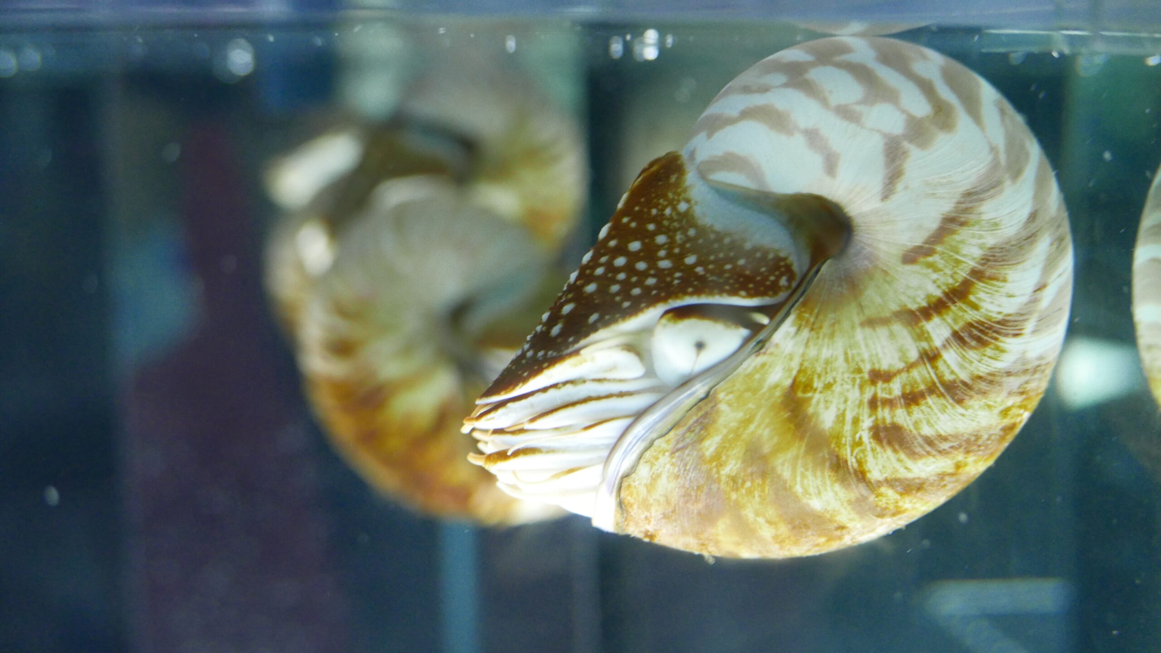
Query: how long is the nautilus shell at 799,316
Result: 18.0 centimetres
